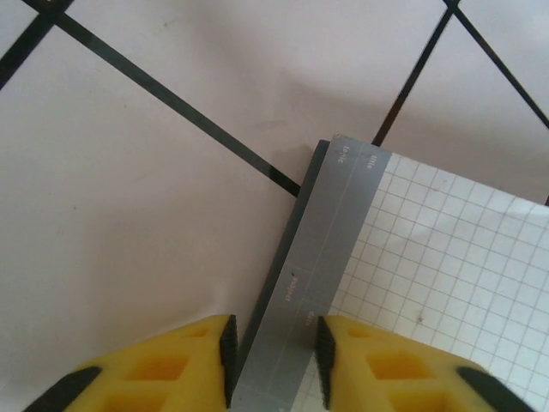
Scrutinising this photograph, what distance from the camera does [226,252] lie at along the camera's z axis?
10.5 cm

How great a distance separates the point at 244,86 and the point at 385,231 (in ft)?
0.199

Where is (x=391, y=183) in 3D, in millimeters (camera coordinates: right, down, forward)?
(34, -7, 96)

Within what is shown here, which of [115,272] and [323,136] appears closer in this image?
[115,272]

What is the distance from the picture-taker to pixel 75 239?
0.294 ft

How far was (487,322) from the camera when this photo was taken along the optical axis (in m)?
0.095

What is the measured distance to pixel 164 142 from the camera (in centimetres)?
9.7

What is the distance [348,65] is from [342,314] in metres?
0.083

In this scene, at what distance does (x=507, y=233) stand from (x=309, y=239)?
56 mm

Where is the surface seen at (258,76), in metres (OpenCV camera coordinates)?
(-0.004, -0.041, 0.106)

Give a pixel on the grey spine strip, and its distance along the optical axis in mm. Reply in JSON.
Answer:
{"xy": [339, 232], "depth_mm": 97}

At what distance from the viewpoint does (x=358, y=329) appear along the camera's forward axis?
0.266ft

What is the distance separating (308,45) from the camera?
0.112 metres

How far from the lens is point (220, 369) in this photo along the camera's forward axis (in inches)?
2.82

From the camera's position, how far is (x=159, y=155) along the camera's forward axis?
0.097 m

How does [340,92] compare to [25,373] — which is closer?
[25,373]

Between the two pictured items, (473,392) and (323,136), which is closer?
(473,392)

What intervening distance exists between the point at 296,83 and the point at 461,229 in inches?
2.65
